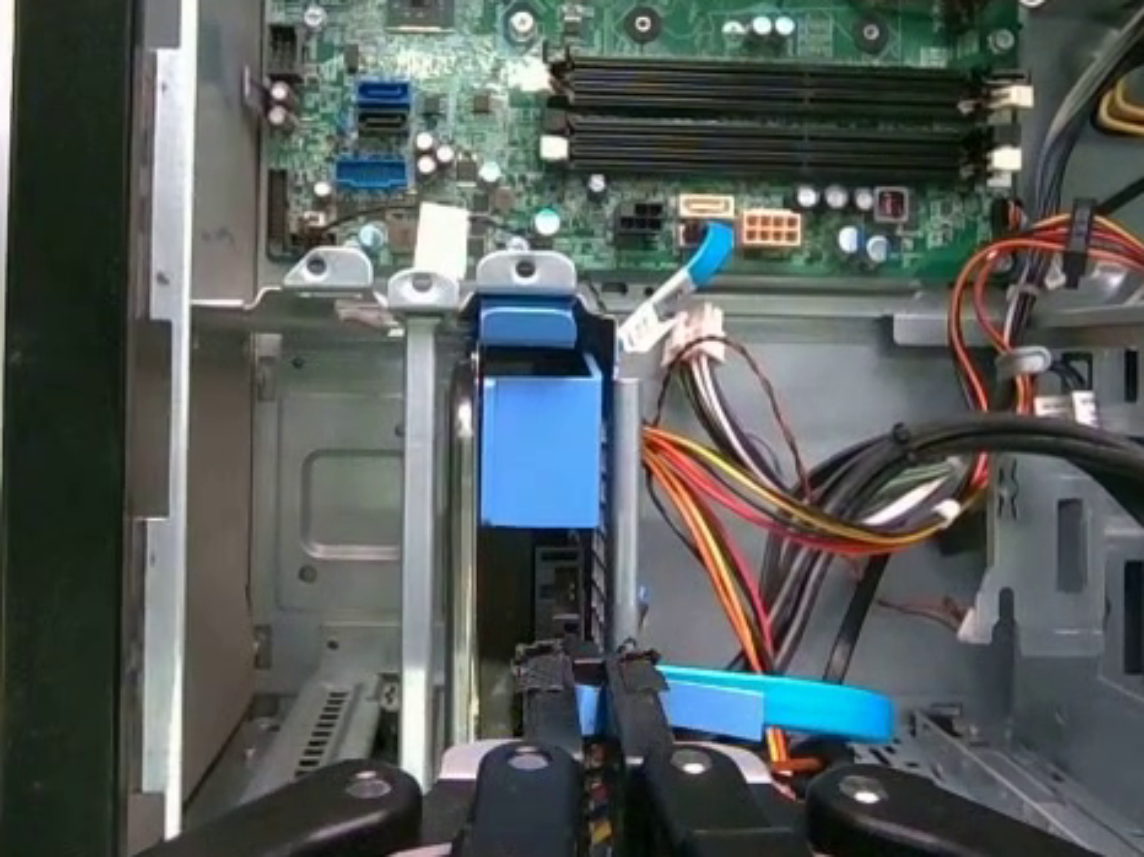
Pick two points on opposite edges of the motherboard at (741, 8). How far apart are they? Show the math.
Real span ~ 24.6 cm
Opposite edges: (272, 2), (1018, 13)
Span in pixels = sqrt((1018 - 272)**2 + (13 - 2)**2) = 746 px
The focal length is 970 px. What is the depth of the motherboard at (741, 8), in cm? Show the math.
Distance = focal length * real span / span in pixels = 970 * 24.6 / 746 = 32.0 cm
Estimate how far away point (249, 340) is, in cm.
31.2
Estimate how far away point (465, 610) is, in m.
0.176
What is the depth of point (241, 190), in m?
0.291
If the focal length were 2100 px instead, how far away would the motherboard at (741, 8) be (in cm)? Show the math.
Distance = focal length * real span / span in pixels = 2100 * 24.6 / 746 = 69.2 cm
